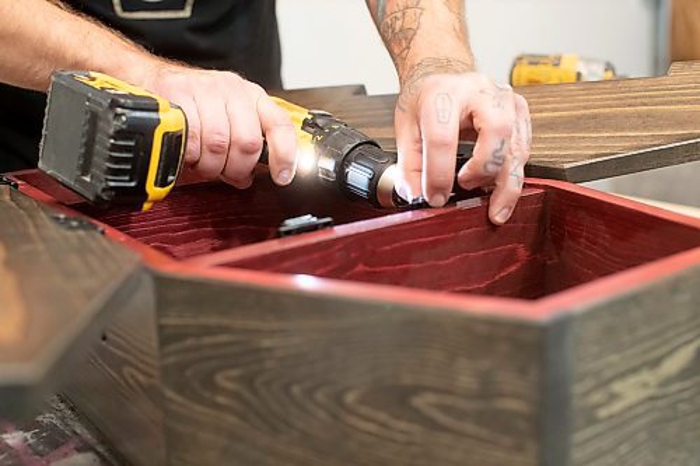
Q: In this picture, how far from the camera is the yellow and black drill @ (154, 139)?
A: About 81.0 cm.
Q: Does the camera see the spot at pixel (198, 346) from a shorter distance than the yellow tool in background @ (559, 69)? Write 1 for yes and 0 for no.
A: 1
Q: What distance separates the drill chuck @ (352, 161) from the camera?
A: About 91.4 cm.
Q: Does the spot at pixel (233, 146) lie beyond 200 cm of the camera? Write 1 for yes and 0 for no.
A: 0
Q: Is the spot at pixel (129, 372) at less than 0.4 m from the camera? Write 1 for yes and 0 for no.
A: 0
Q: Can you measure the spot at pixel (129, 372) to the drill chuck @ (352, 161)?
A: About 22.1 cm.
